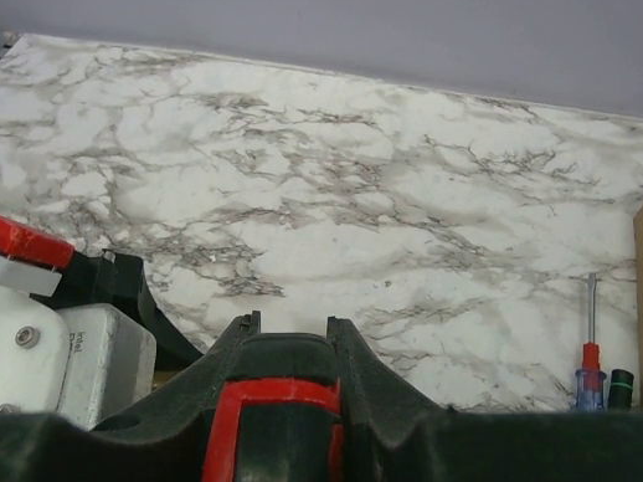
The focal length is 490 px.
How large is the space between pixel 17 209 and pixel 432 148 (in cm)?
49.7

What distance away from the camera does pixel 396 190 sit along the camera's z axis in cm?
54.8

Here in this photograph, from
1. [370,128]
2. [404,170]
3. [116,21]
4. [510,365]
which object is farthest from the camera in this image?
[116,21]

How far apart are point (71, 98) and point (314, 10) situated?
0.354m

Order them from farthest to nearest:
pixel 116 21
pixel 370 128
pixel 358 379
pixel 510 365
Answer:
pixel 116 21
pixel 370 128
pixel 510 365
pixel 358 379

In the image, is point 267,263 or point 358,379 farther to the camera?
point 267,263

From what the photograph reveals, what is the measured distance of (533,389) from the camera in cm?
41.9

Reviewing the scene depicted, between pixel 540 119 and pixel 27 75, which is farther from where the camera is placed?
pixel 27 75

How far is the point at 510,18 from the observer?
54.4 cm

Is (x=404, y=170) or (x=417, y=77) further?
(x=417, y=77)

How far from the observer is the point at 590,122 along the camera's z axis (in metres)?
0.585

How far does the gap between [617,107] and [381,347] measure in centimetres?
41.8

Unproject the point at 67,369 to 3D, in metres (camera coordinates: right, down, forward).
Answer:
(-0.069, 0.035, 0.129)

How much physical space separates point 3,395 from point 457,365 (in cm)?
37.1

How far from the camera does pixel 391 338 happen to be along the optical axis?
454 mm

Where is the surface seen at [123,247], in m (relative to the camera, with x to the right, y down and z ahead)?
(-0.218, 0.008, 0.532)

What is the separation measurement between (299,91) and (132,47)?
27.9 centimetres

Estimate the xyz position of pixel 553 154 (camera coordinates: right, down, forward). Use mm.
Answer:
(265, -98, 561)

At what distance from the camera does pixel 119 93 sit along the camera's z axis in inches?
26.54

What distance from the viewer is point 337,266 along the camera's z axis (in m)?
0.501

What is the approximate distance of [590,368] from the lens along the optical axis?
16.12 inches

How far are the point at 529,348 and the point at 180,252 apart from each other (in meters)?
0.362

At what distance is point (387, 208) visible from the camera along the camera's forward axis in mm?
536
